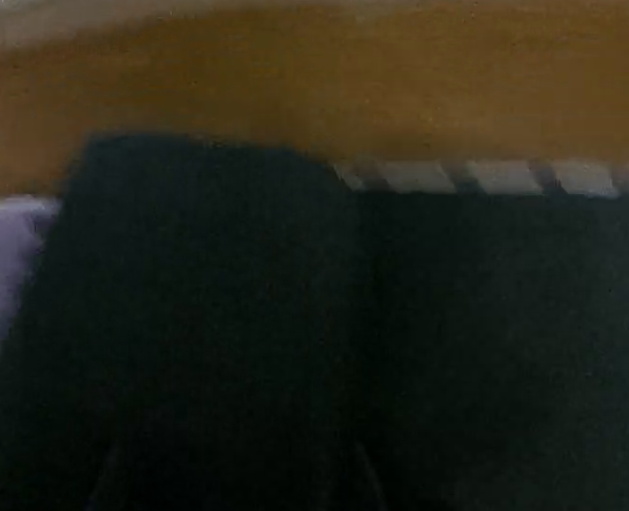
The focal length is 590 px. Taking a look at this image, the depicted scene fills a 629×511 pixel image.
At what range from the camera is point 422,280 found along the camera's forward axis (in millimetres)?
196

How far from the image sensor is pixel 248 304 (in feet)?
0.511

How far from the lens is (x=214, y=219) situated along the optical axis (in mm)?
169

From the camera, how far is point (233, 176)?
0.589 ft

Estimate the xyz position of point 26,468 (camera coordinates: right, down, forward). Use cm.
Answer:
(-6.8, 5.1, 12.0)

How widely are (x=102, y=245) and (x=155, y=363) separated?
41mm

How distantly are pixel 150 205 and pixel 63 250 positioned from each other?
30 millimetres

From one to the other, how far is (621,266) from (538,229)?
3.6 cm

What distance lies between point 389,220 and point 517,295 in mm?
53

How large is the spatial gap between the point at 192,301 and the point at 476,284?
97 millimetres

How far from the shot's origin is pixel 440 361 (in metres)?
0.179

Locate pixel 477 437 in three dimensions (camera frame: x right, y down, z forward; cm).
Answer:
(5.0, 5.3, 16.4)

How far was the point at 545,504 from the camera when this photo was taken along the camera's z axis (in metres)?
0.151

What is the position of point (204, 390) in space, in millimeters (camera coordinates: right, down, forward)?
(-27, 33, 140)

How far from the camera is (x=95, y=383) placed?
0.448ft

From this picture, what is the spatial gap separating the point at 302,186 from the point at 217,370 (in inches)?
2.68

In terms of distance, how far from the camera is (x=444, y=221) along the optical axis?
21.1 cm

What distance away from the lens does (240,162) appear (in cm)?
18.3

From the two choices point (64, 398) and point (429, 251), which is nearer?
point (64, 398)

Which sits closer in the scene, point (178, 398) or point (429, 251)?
point (178, 398)
